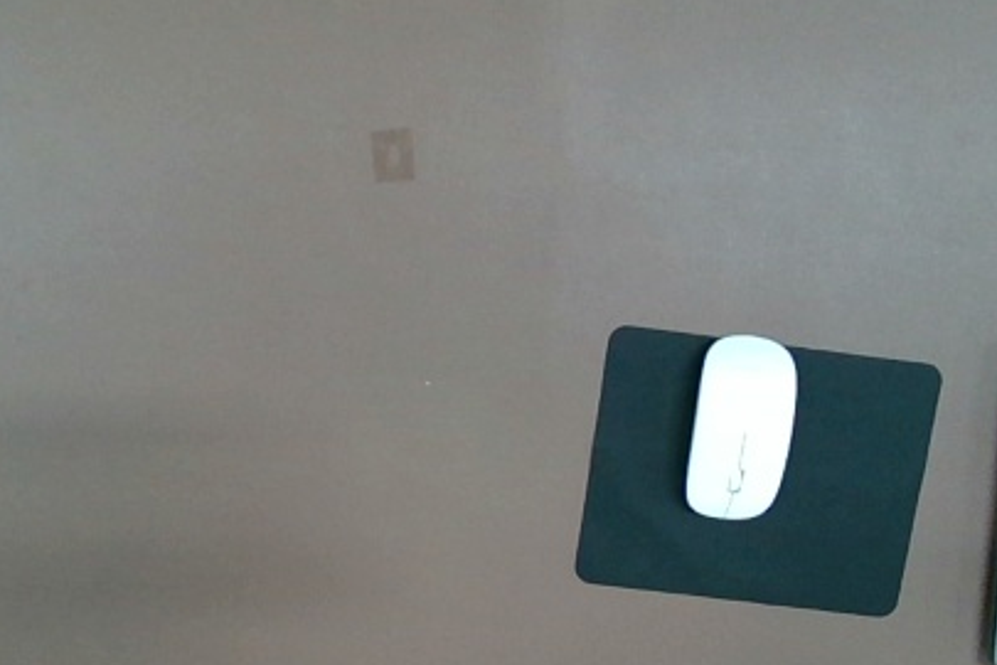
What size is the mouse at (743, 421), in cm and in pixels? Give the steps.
True size ≈ 11.3 cm
Endpoints: (727, 518), (758, 336)
Size in pixels = √((758 − 727)² + (518 − 336)²) = 185 px
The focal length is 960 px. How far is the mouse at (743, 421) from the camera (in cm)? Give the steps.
Distance from the camera = focal length × true size ÷ size in pixels = 960 × 11.3 ÷ 185 = 58.6 cm
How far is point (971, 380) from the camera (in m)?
0.58
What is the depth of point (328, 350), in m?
0.58
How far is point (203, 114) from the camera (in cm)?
56.0
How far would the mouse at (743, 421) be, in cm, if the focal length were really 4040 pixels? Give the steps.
Distance from the camera = focal length × true size ÷ size in pixels = 4040 × 11.3 ÷ 185 = 246.8 cm
